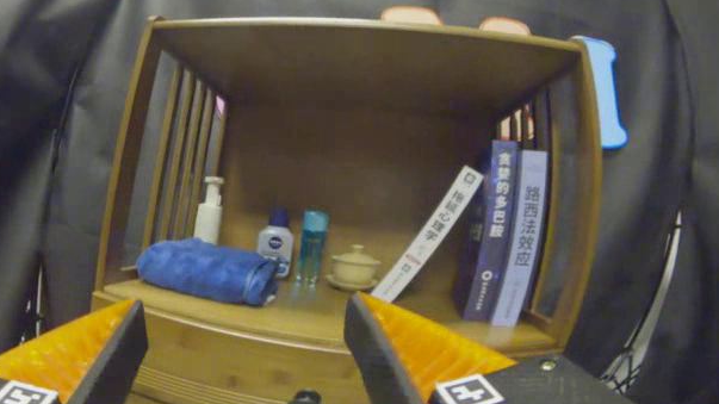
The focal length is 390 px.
From where the camera stands, is the white pump bottle at (x=208, y=211) or the rolled blue towel at (x=208, y=272) closer?
Options: the white pump bottle | the rolled blue towel
Answer: the rolled blue towel
Of the surface at (x=315, y=329) and the lidded ceramic cup at (x=355, y=266), which lies nearer to the camera?
Options: the lidded ceramic cup at (x=355, y=266) | the surface at (x=315, y=329)
Answer: the surface at (x=315, y=329)
From where this photo was taken, how far away is the small wooden cabinet at (x=310, y=281)?
Options: 65.7 cm | 121.2 cm | 413.0 cm | 223.8 cm
Answer: 65.7 cm
how far past the surface at (x=310, y=41) is the surface at (x=41, y=213), depth-wise
Options: 17.1 cm | 36.6 cm
Answer: 17.1 cm
the depth at the surface at (x=230, y=55)?
Options: 27.6 cm | 50.1 cm
Answer: 50.1 cm
How far away does the surface at (x=553, y=290) sit from the point where this was shot?
Options: 49.7 cm | 121.6 cm | 77.8 cm | 190.0 cm
Answer: 49.7 cm
